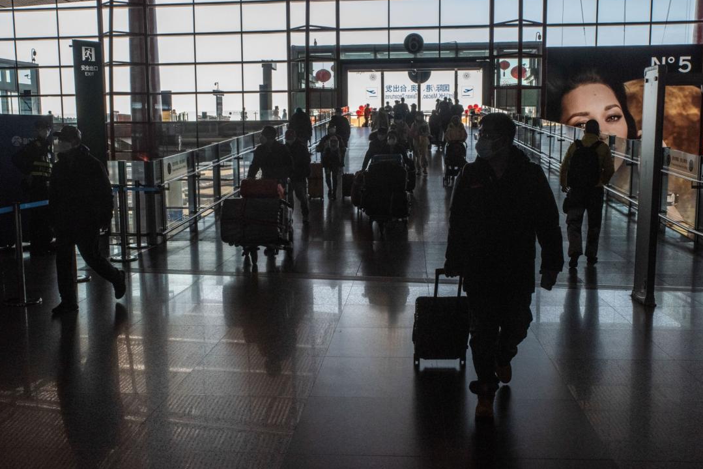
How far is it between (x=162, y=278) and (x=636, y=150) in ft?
28.6

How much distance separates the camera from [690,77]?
257 inches

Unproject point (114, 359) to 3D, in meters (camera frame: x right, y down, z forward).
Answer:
(-1.68, 0.88, 5.36)

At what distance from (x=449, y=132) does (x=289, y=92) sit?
11404 millimetres

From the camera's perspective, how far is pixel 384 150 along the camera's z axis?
1129cm

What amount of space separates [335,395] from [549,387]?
1.34 m

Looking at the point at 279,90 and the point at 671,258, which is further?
the point at 279,90

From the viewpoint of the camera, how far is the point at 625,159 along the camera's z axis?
1357cm

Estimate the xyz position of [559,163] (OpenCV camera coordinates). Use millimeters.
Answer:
(5105, -1752, 18540)

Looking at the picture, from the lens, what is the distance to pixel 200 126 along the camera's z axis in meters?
27.6

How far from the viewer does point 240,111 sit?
27211 millimetres

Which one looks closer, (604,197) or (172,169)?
(172,169)

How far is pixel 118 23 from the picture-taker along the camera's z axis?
26.7 meters

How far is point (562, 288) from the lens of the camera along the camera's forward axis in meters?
7.75

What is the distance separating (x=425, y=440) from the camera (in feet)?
12.7

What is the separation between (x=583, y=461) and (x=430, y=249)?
642cm

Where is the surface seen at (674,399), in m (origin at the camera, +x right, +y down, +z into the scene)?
(1.93, 0.99, 4.50)

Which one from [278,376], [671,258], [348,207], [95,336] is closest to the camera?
[278,376]

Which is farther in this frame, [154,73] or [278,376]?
[154,73]

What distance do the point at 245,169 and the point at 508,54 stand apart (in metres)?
13.8

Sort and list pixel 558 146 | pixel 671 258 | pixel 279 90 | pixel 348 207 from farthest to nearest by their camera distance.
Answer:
pixel 279 90
pixel 558 146
pixel 348 207
pixel 671 258

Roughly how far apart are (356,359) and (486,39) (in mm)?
22432

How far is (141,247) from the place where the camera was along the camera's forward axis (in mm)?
10301
